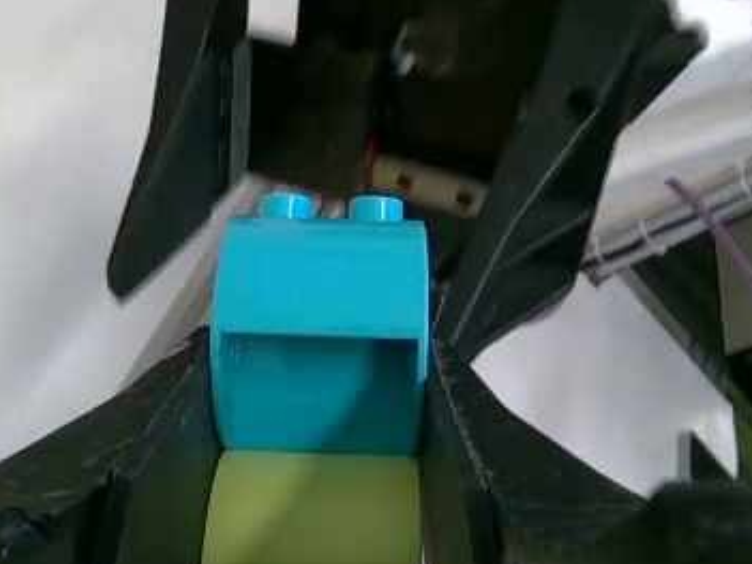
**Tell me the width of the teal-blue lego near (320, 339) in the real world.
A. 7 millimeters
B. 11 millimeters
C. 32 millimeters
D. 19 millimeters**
C. 32 millimeters

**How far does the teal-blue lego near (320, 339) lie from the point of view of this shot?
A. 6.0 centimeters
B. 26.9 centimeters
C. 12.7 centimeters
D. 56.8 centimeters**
C. 12.7 centimeters

